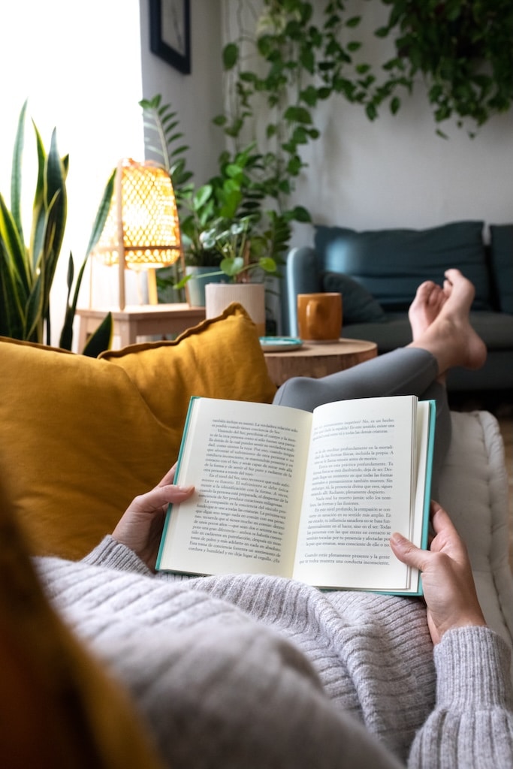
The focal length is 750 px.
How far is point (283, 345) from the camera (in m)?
1.67
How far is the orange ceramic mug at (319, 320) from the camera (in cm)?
181.3
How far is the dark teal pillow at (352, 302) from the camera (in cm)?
329.7
